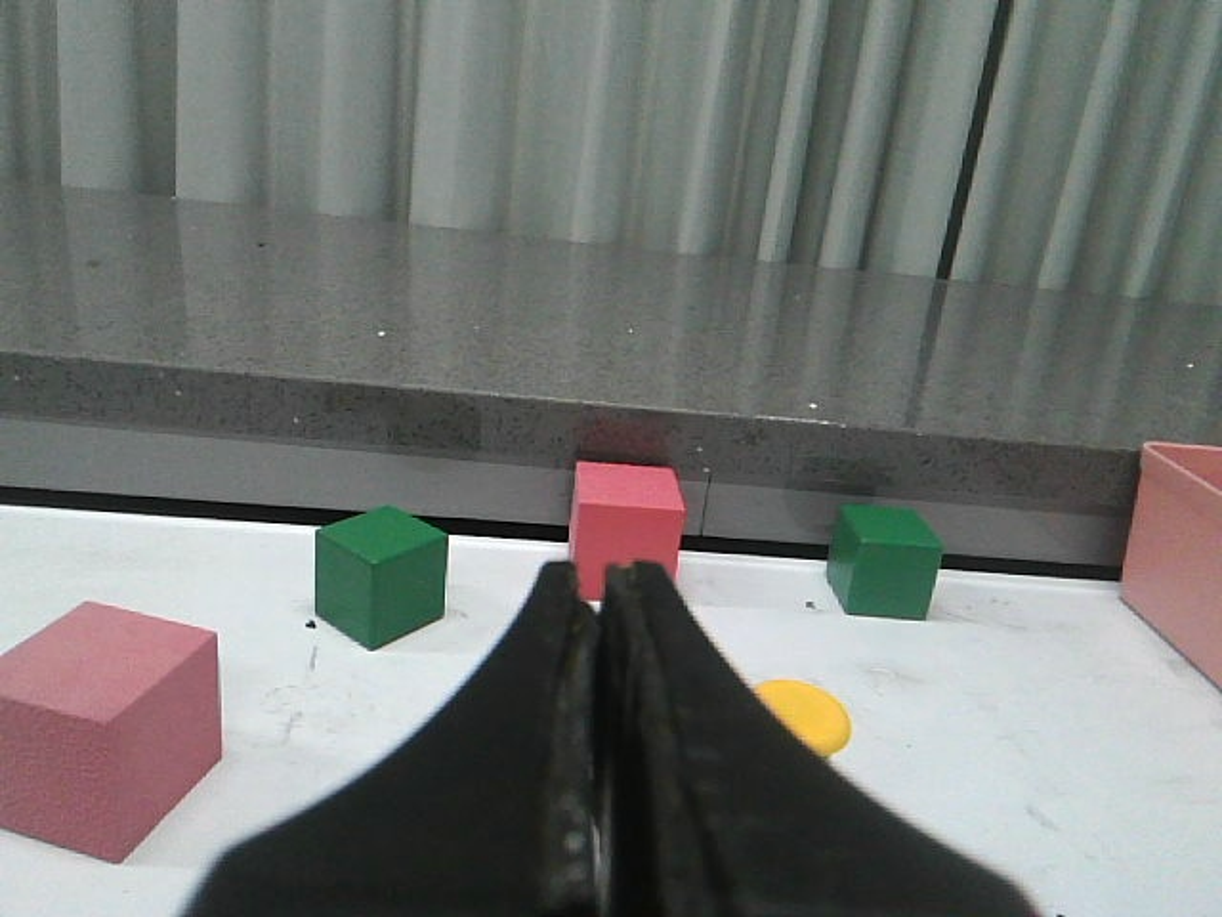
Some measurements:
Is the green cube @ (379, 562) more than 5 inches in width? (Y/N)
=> N
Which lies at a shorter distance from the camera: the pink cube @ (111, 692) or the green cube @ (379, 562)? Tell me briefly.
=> I'd say the pink cube.
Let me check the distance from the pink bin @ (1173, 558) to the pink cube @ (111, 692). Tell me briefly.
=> That's roughly 21.3 inches.
